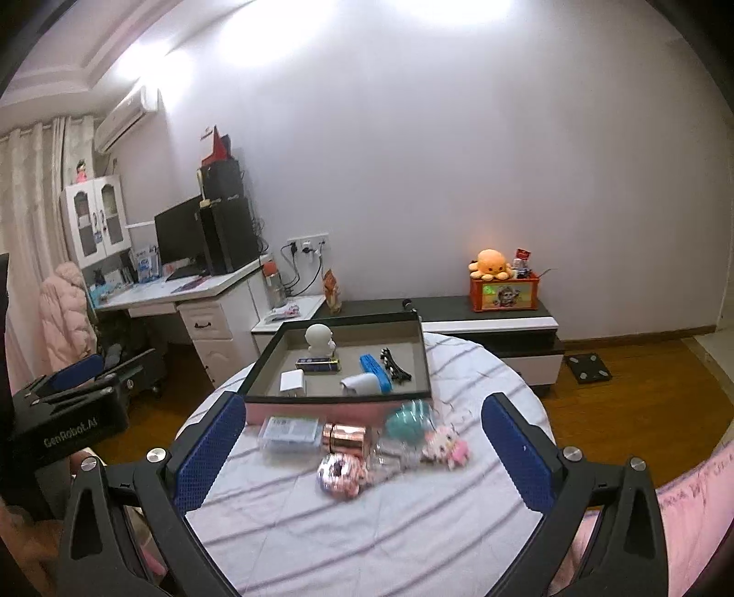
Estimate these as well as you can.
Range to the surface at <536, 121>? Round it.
Approx. 0.97 m
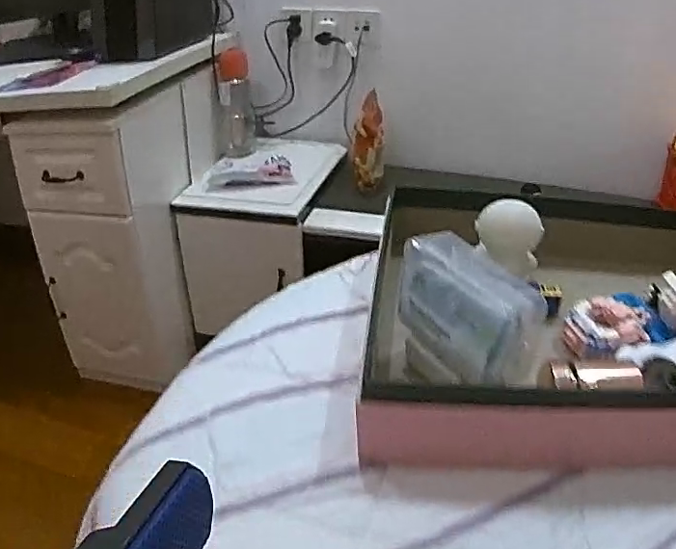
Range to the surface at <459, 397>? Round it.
Approx. 0.28 m
